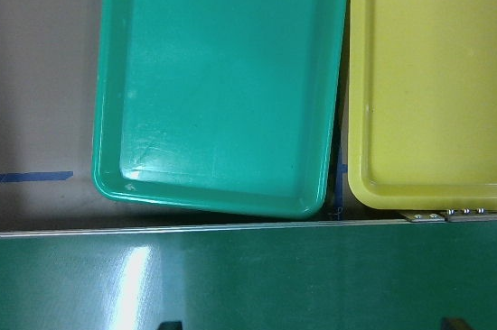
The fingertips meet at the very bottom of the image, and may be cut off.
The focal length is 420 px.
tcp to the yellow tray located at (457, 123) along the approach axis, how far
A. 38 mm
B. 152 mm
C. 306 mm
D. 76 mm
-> C. 306 mm
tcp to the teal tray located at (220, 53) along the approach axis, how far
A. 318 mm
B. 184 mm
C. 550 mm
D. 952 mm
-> A. 318 mm
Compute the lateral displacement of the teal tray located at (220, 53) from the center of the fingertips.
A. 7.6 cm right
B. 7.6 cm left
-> B. 7.6 cm left
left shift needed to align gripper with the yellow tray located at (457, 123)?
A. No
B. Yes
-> A. No
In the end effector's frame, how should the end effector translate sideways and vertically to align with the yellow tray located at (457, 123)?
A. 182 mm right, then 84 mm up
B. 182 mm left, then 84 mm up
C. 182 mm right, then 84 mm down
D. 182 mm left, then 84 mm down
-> A. 182 mm right, then 84 mm up
